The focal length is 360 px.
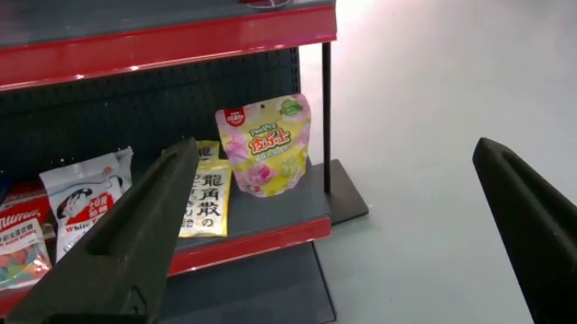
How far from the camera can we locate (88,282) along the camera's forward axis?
0.073m

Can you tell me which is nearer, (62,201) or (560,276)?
(560,276)

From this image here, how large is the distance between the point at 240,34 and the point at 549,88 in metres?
1.982

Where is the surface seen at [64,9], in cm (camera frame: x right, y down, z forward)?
(-26.5, -18.1, 44.5)

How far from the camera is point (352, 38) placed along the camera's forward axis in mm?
2128

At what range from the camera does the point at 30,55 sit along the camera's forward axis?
0.382m

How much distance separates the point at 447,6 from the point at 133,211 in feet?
9.103

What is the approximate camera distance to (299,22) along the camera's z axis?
1.354ft

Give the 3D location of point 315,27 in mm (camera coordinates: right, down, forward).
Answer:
(33, -154, 418)

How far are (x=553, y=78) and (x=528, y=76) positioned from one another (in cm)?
13.2

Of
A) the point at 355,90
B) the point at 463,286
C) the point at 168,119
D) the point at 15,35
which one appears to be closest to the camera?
the point at 15,35

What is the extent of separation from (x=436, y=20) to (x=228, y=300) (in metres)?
2.107

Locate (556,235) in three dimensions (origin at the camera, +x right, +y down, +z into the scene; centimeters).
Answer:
(6.3, 1.7, 8.2)

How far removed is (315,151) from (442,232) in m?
0.601

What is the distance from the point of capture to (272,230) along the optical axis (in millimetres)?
703

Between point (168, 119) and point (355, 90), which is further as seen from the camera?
point (355, 90)

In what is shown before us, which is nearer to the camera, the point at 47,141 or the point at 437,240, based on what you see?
the point at 47,141

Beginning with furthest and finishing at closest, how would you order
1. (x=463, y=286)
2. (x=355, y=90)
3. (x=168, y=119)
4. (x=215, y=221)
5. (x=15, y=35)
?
1. (x=355, y=90)
2. (x=463, y=286)
3. (x=168, y=119)
4. (x=215, y=221)
5. (x=15, y=35)

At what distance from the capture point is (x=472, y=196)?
134.3 cm

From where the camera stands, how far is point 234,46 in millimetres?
410

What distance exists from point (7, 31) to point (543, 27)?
2.692 meters

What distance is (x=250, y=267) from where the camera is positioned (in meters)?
1.094

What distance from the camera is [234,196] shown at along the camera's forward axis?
0.762m
